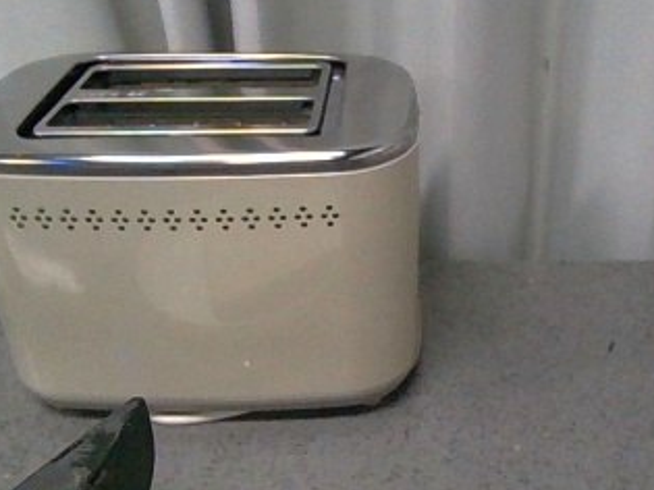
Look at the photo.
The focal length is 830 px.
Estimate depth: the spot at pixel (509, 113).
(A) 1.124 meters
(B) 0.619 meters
(B) 0.619 meters
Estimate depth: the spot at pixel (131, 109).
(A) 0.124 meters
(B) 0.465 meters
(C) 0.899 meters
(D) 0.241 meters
(B) 0.465 meters
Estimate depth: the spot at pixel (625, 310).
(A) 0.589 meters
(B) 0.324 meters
(A) 0.589 meters
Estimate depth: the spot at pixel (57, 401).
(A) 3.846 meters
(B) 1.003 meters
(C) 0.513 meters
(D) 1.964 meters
(C) 0.513 meters
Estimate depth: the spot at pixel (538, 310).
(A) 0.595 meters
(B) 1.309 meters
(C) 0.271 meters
(A) 0.595 meters
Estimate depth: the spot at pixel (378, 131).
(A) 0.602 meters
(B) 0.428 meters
(B) 0.428 meters
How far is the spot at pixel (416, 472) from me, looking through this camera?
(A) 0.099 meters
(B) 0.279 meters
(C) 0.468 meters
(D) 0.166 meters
(C) 0.468 meters
